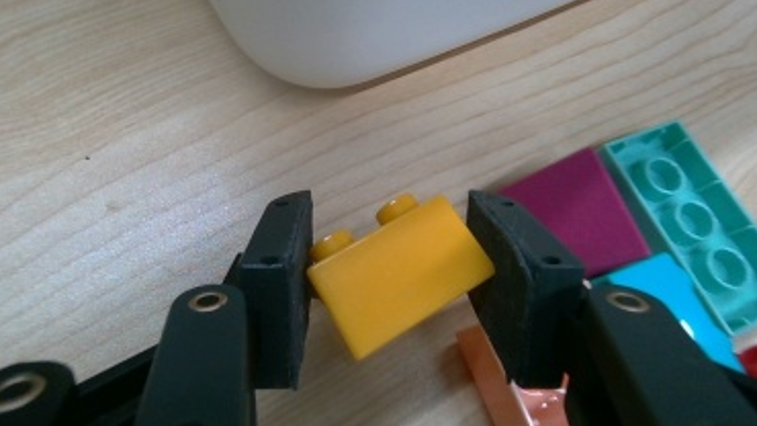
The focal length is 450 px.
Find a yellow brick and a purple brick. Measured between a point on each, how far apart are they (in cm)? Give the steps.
Yellow brick: pixel (399, 271), depth ~ 8.6 cm
Purple brick: pixel (582, 207), depth ~ 11.6 cm
Gap in the image plane ~ 5.3 cm
Depth gap = 11.6 - 8.6 = 3.0 cm
Distance = sqrt(gap in the image plane**2 + depth gap**2) = sqrt(5.3**2 + 3.0**2) = 6.1 cm
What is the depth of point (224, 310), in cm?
6.8
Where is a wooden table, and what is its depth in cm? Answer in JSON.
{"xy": [66, 111], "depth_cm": 13.8}
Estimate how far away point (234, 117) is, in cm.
14.4
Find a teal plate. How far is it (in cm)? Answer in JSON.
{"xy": [700, 224], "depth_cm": 13.9}
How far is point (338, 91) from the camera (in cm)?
15.2
